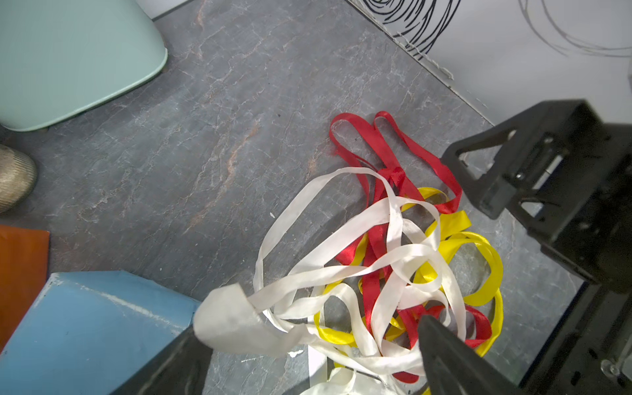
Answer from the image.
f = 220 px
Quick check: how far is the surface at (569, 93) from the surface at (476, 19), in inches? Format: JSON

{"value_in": 6.2}

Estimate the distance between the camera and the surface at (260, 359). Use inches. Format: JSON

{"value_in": 9.5}

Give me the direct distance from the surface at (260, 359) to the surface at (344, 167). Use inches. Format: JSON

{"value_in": 9.5}

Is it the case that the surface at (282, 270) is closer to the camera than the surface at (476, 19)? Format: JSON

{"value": true}

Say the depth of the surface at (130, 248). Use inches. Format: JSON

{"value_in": 10.7}

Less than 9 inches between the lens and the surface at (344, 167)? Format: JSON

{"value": false}

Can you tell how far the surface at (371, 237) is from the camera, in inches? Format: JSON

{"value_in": 10.6}

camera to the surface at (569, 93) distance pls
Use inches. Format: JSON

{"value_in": 11.6}

